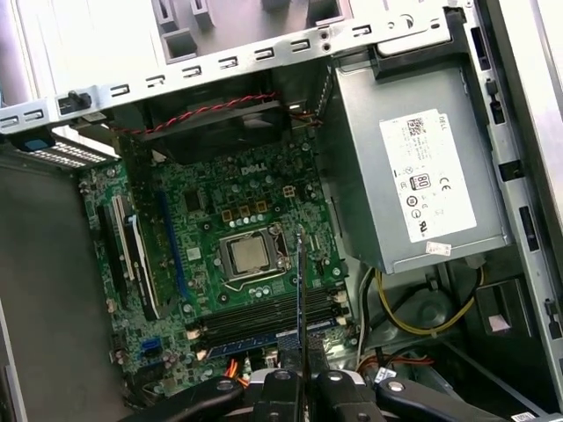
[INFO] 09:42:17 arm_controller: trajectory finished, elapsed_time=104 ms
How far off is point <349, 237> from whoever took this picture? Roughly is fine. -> 0.32 m
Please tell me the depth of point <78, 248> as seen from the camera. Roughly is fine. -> 0.34 m
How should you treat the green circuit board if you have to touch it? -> I should touch it gently by its edges and avoid static, since its parts are delicate.
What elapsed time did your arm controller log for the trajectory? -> The logged elapsed time was 104 ms.
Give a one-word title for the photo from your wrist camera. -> Electronics
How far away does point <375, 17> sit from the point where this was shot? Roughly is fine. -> 0.21 m
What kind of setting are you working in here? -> I'm working inside an opened desktop computer case.
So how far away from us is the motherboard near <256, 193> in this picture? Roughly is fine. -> 0.36 m
